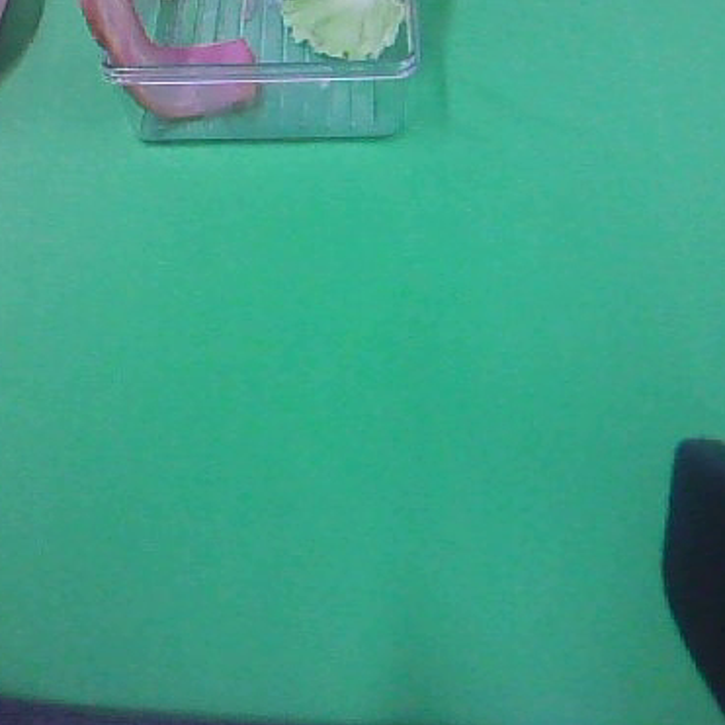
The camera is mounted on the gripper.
**Question:** If a sheet slid horizontally across the camera's lens and covered the bacon at (112, 16) before the lettuce at (342, 6), which side did it come in from, left or right?
1. right
2. left
**Answer:** 2. left

**Question:** If the camera pans steadily, which direction, right or left, makes the bacon at (112, 16) drop out of view soonest?
1. right
2. left
**Answer:** 1. right

